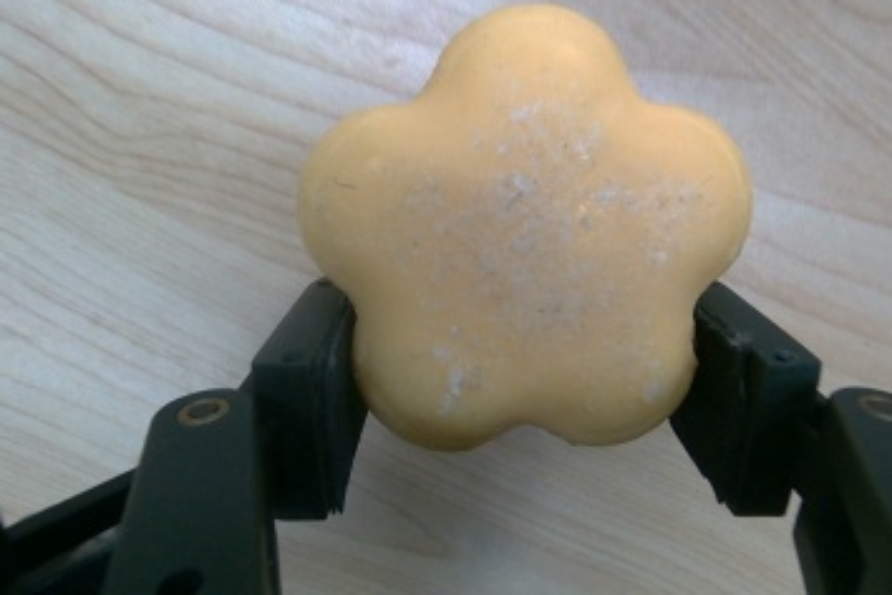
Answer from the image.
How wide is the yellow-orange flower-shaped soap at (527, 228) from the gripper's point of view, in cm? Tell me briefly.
About 5.6 cm across.

